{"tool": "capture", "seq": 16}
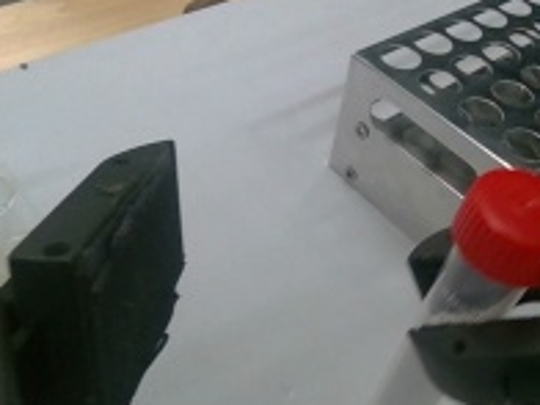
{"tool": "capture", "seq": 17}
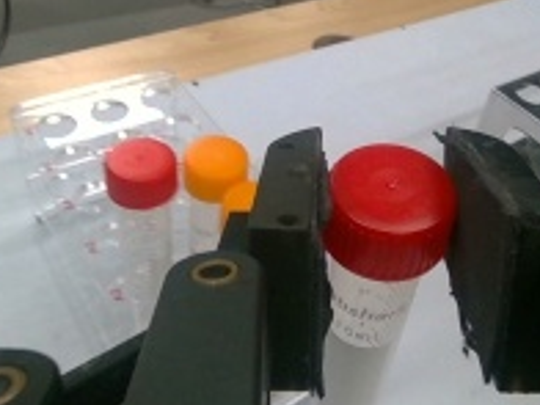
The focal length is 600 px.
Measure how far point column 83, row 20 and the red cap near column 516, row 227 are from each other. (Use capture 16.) Roughly 15.8 inches
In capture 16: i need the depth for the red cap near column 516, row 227 Roughly 4.0 inches
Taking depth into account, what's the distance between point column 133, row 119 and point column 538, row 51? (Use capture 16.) Roughly 8.5 inches
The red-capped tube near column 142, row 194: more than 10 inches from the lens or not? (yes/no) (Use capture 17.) No
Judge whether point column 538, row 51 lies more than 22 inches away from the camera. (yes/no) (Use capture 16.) No
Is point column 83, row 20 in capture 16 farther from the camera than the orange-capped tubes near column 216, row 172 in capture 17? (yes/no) Yes
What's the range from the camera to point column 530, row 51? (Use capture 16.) Roughly 11.1 inches
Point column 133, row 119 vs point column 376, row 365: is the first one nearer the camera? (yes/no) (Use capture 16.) No
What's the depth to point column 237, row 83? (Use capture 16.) Roughly 14.4 inches
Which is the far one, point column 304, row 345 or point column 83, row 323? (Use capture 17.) Point column 83, row 323
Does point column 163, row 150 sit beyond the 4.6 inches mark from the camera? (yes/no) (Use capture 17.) Yes
